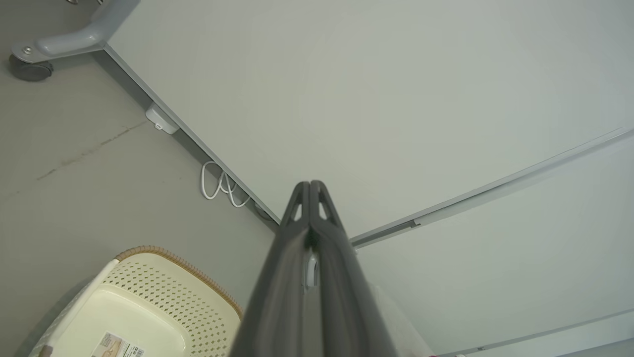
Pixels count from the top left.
Identify whichever of pixel (530, 331) and pixel (397, 268) lies farther from the camera. Pixel (530, 331).
Identify whichever of pixel (85, 226) and pixel (560, 265) lies farther from the camera. Pixel (560, 265).
Identify whichever of pixel (188, 167) and pixel (516, 61) lies farther from the camera. Pixel (188, 167).
Report the depth value at pixel (546, 231). Roughly 34 inches.
